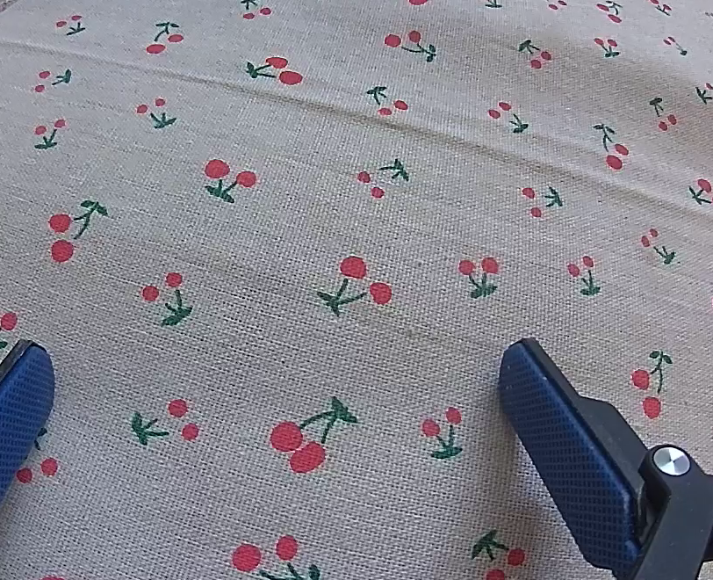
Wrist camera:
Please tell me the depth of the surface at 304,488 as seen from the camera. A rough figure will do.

About 0.11 meters

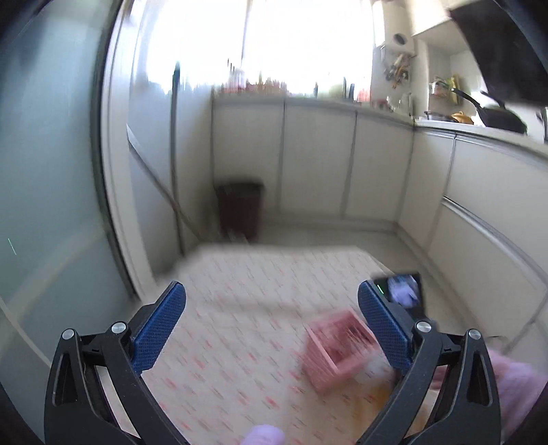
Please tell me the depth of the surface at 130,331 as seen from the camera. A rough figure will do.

About 0.06 meters

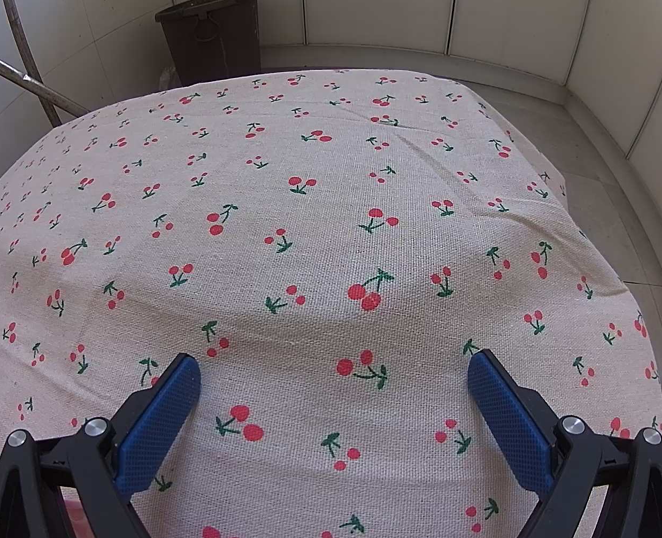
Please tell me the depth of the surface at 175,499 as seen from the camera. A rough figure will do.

About 0.09 meters

